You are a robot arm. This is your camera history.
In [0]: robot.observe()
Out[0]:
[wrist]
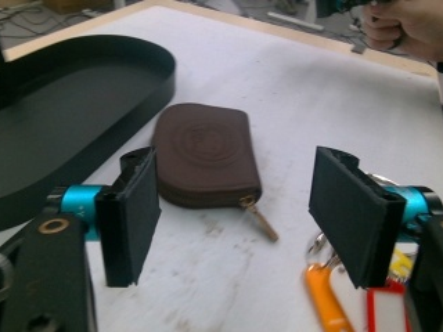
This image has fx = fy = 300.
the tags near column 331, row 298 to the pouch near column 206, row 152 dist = 130 mm
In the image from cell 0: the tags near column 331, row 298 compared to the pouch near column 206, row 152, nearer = the tags
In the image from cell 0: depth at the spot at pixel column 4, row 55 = 271 mm
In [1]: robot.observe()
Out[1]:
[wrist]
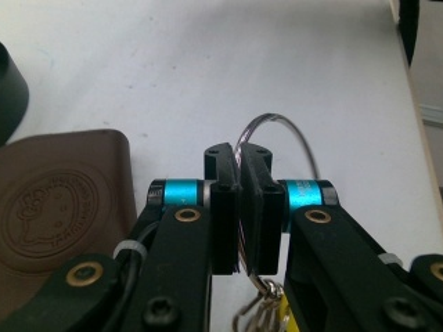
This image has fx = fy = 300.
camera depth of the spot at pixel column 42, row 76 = 249 mm
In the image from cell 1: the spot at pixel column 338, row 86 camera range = 249 mm
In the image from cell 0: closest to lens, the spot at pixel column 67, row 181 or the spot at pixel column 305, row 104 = the spot at pixel column 67, row 181
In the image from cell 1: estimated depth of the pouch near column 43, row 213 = 145 mm
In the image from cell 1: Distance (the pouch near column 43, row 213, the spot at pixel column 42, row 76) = 159 mm
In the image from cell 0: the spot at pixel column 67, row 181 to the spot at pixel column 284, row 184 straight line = 172 mm
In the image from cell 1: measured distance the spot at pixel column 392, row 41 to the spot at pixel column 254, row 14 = 136 mm
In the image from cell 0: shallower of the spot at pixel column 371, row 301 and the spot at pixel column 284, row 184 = the spot at pixel column 371, row 301
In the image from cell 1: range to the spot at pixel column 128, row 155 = 181 mm
